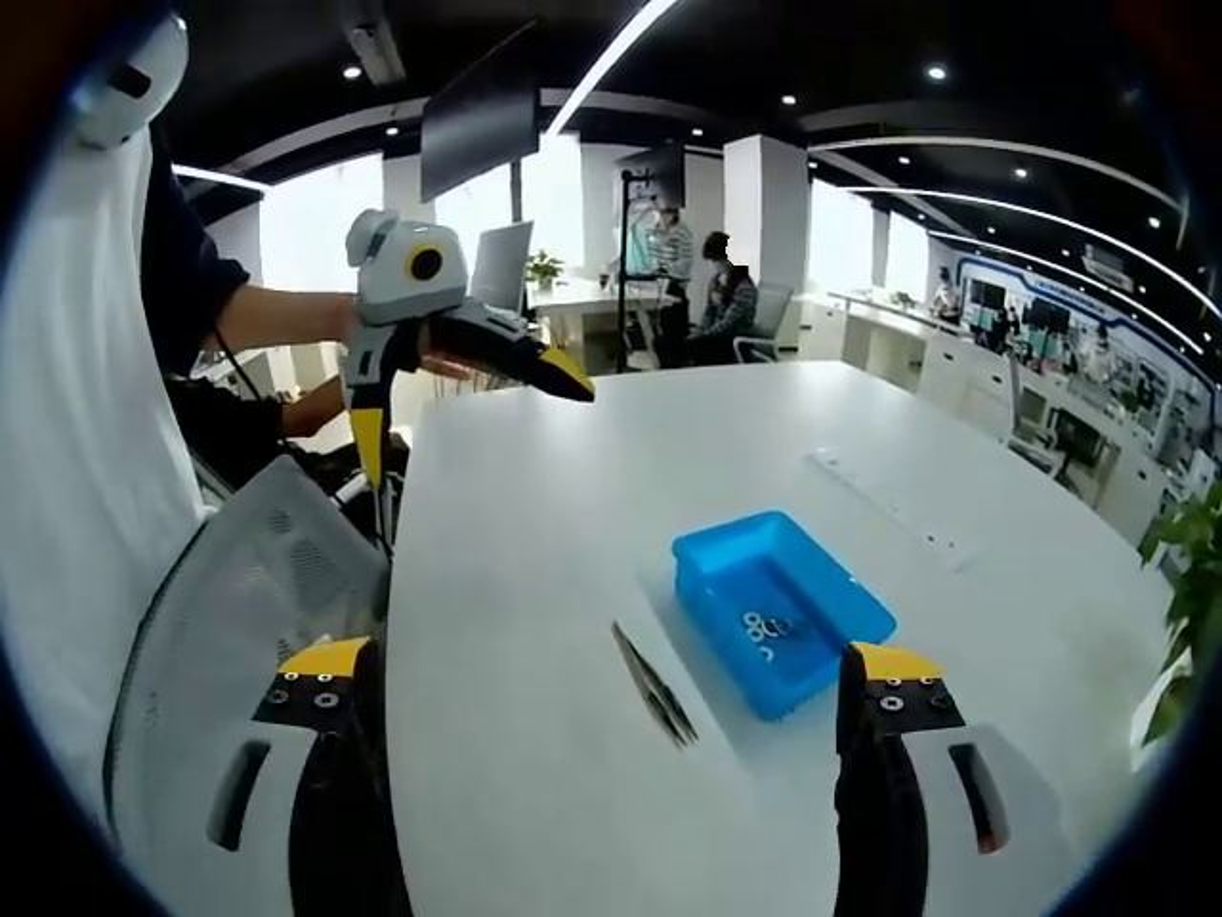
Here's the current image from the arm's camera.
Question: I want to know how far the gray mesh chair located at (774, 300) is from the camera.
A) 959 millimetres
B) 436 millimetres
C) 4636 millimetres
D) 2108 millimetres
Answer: D

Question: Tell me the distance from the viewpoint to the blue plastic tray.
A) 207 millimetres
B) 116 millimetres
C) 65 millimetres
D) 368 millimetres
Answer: D

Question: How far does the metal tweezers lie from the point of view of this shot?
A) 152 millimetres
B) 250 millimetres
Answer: B

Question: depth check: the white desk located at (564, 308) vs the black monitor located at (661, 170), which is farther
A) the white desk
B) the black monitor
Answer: A

